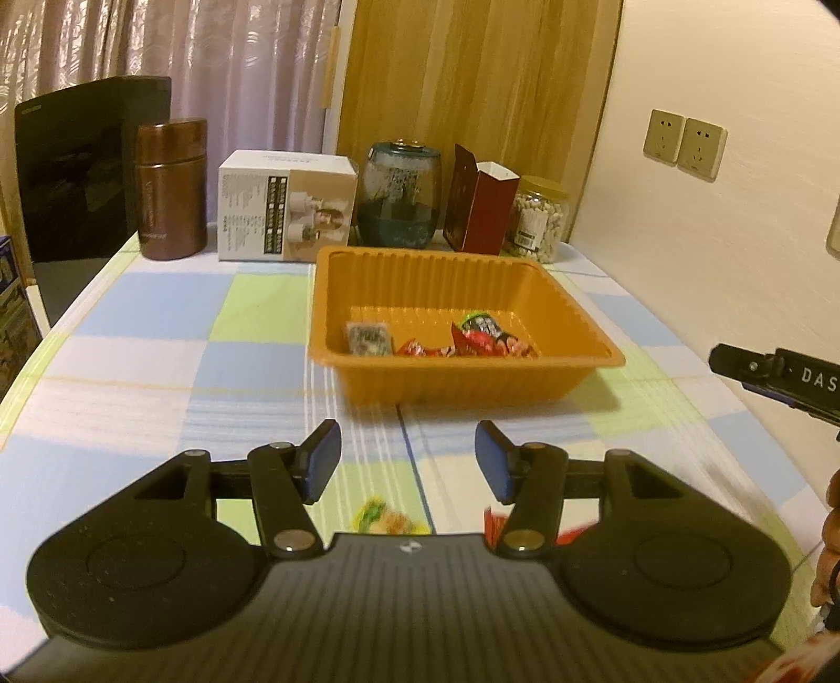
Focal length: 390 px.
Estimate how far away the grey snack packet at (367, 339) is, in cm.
36.3
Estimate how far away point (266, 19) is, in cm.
98.1
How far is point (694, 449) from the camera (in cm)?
31.8
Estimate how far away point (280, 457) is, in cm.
9.4
